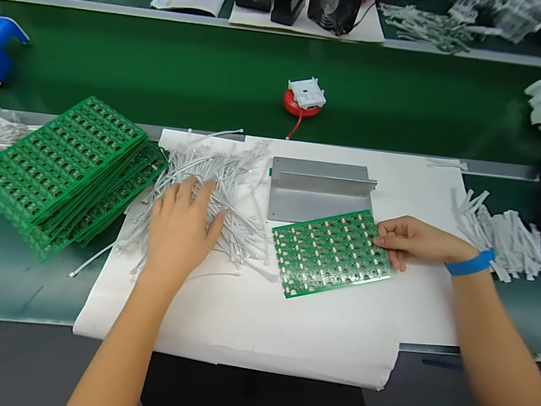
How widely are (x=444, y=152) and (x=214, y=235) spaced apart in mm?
889

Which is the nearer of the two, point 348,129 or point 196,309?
point 196,309

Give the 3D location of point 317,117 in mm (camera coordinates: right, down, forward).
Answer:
(229, -422, 1155)

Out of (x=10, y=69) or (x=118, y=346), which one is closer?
(x=118, y=346)

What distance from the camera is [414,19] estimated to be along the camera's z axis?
0.842 meters

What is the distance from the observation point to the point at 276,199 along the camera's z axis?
44.2cm

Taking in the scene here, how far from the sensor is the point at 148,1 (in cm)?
72.9

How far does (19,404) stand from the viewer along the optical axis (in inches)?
44.99

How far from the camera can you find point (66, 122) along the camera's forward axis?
13.92 inches

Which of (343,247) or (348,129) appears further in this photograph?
(348,129)

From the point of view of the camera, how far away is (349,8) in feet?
2.252

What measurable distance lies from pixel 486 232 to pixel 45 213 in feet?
2.373

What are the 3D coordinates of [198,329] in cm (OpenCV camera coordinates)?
(-10.8, 19.0, 35.3)

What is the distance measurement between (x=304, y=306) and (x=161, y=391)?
301 mm

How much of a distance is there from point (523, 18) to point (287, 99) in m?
1.089

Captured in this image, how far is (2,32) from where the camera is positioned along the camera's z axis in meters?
0.534

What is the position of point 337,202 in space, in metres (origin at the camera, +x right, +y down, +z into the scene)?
(0.127, -0.002, 0.445)

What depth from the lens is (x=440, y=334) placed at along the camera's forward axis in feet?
1.206

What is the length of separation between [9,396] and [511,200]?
2.108 meters

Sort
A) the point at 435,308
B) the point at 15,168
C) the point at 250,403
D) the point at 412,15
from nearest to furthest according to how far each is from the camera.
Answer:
the point at 15,168, the point at 435,308, the point at 250,403, the point at 412,15

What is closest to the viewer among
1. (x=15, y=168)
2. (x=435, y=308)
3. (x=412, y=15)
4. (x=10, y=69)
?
(x=15, y=168)

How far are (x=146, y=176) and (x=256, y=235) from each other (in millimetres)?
216

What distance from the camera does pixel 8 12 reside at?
77.9 cm
